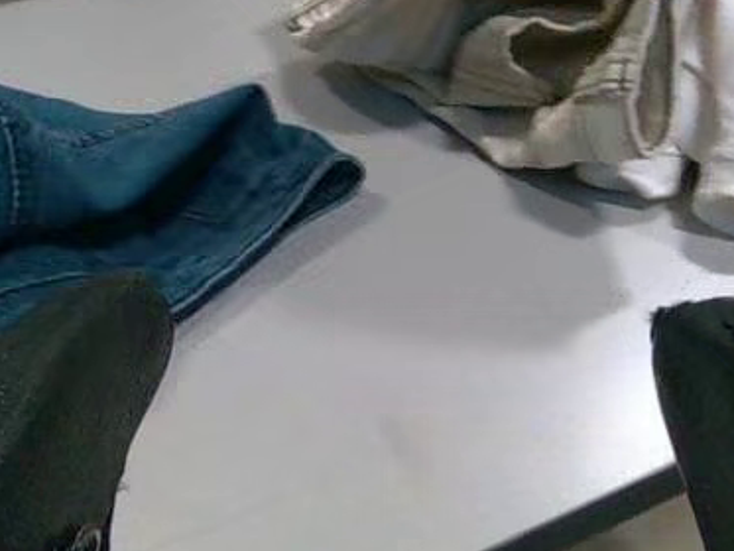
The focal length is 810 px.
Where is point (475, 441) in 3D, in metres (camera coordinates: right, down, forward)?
(0.033, 0.051, 0.246)

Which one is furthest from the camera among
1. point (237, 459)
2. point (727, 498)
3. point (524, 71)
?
point (524, 71)

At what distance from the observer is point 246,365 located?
0.28m

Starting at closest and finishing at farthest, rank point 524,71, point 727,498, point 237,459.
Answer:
point 727,498 < point 237,459 < point 524,71

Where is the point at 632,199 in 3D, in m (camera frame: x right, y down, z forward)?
(0.115, -0.033, 0.348)

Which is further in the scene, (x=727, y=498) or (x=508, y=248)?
(x=508, y=248)

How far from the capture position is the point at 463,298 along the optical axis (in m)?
0.30

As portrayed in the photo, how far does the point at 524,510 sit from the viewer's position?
226 millimetres

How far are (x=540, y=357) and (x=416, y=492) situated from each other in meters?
0.07

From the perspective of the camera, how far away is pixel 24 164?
0.883 ft

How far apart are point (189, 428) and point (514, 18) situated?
0.745 ft

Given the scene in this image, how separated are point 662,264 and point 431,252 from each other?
0.09 meters

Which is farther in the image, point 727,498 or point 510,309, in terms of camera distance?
point 510,309

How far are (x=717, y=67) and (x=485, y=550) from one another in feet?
0.76

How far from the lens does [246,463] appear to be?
245mm

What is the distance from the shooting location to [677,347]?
3.72 inches

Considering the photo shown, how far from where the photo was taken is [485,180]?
0.38 metres

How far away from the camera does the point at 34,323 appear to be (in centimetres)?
7.9

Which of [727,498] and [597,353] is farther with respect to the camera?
[597,353]

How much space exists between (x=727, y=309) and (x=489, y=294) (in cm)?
21.5

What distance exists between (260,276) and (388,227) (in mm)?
62

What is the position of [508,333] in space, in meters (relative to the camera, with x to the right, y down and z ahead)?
(0.050, 0.021, 0.286)

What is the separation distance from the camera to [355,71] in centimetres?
49.6
